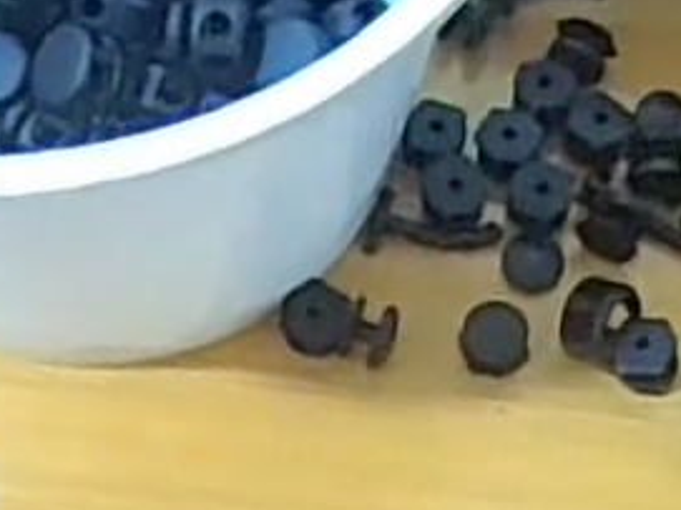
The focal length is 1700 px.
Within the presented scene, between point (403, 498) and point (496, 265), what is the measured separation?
0.176 ft

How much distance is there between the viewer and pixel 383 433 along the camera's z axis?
1.099 ft

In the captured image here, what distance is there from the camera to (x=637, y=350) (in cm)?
33.3

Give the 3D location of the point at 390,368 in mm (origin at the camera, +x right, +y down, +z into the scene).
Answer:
(10, 22, 339)

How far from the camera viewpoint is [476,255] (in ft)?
1.16

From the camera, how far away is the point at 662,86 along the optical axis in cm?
37.0

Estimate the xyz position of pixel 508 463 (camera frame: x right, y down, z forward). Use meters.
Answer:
(0.033, 0.041, 0.332)

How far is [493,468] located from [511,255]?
46 mm

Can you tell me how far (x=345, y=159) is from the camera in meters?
0.33

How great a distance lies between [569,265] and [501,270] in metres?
0.01

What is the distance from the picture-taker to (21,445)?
33.8cm

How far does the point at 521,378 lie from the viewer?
0.34m

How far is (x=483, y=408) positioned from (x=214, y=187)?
0.07 meters

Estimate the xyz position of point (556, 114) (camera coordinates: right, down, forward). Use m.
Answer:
(0.046, -0.030, 0.359)

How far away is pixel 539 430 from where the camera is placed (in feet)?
1.10

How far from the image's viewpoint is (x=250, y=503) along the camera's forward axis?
0.33m

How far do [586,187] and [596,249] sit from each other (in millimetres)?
14
